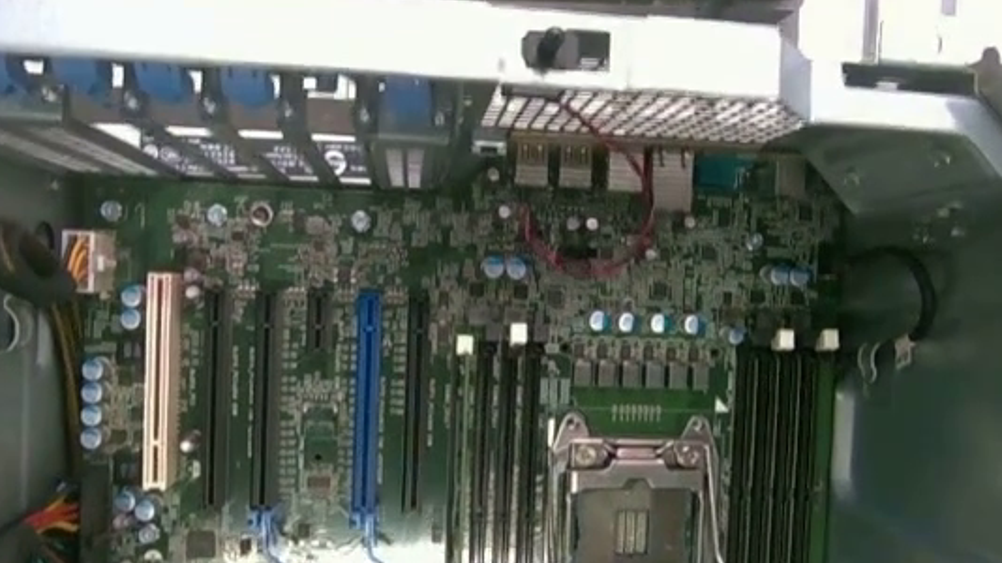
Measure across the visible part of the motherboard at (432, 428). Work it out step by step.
Real size ≈ 27.3 cm
Edge pixels: (107, 461), (738, 399)
Apparent size = √((738 − 107)² + (461 − 399)²) = 634 px
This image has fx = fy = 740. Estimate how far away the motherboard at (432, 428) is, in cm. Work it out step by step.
Depth = focal length × real size ÷ apparent size = 740 × 27.3 ÷ 634 = 31.9 cm
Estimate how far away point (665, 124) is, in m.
0.264
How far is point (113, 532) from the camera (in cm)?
30.2
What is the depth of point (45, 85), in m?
0.193
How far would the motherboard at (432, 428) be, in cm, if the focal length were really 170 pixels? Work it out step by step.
Depth = focal length × real size ÷ apparent size = 170 × 27.3 ÷ 634 = 7.3 cm
